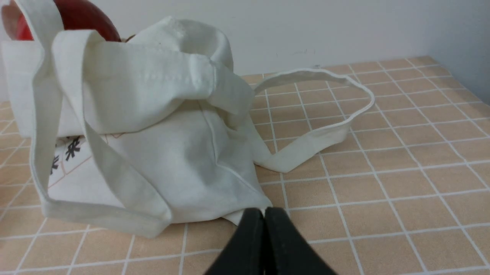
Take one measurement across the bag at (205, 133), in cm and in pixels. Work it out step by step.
Real size ~ 28.8 cm
Opposite edges: (11, 105), (319, 150)
Apparent size = sqrt((319 - 11)**2 + (150 - 105)**2) = 311 px
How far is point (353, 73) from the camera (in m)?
0.57
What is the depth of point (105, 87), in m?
0.23
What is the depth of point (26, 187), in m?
0.39
